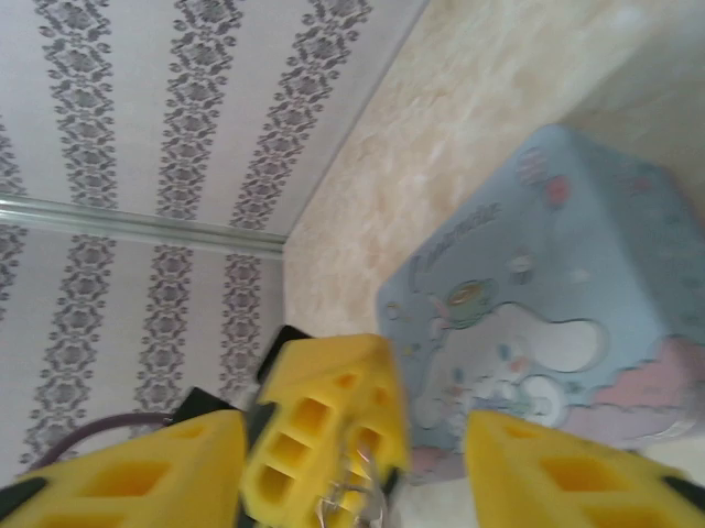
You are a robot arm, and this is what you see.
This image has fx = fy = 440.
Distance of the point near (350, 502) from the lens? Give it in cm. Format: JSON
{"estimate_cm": 12.8}

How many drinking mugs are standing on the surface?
None visible

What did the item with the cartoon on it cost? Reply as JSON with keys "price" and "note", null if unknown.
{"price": null, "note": "can't tell the price from the photo"}

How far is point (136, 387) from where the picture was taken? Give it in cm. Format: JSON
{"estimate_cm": 70.3}

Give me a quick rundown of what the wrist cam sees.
A pale blue box with a cartoon character on it sits on a beige, marbled surface, with yellow gripper parts blurred in the foreground. Behind it is light wallpaper with bands of dark ornate pattern. The view is tilted.

